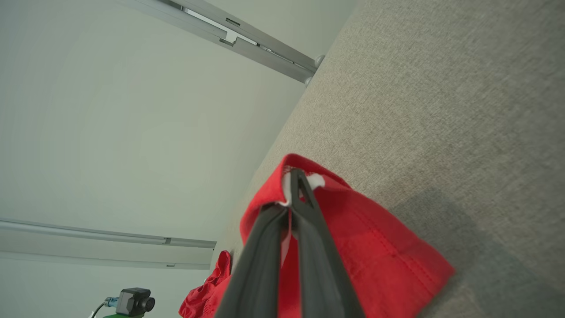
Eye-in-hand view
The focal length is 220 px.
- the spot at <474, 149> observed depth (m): 0.126
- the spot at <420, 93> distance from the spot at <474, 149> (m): 0.060
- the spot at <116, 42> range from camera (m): 0.453
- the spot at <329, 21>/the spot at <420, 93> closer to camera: spot at <420, 93>
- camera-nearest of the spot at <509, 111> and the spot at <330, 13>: spot at <509, 111>
